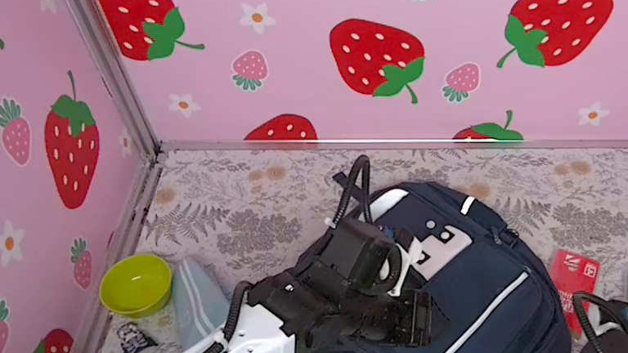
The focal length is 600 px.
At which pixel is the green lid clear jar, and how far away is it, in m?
(150, 283), 0.995 m
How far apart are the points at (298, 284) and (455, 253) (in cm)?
42.8
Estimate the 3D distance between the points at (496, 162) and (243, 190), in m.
0.512
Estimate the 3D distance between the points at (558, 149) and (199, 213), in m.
0.735
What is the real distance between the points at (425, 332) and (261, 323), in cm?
22.6
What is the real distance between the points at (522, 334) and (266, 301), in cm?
45.1
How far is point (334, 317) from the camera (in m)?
0.592
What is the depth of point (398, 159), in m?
1.226
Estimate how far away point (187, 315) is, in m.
0.946
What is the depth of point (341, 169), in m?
1.207
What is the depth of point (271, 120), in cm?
124.3
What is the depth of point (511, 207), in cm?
114.2
